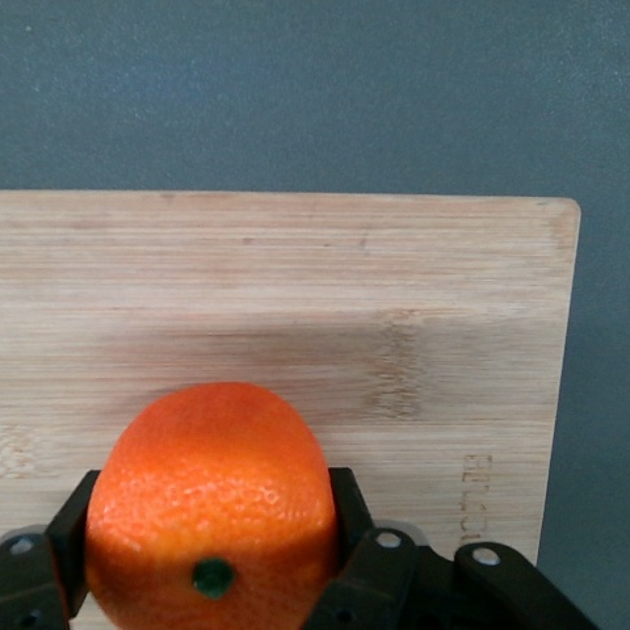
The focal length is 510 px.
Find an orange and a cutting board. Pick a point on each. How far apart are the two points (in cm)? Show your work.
Orange: pixel (213, 521), depth ~ 11.5 cm
Cutting board: pixel (8, 324), depth ~ 15.9 cm
Gap across the image ~ 8.1 cm
Depth gap = 15.9 - 11.5 = 4.4 cm
Total distance = sqrt(gap across the image**2 + depth gap**2) = sqrt(8.1**2 + 4.4**2) = 9.2 cm
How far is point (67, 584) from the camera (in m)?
0.12
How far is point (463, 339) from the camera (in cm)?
16.5
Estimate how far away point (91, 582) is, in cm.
12.2
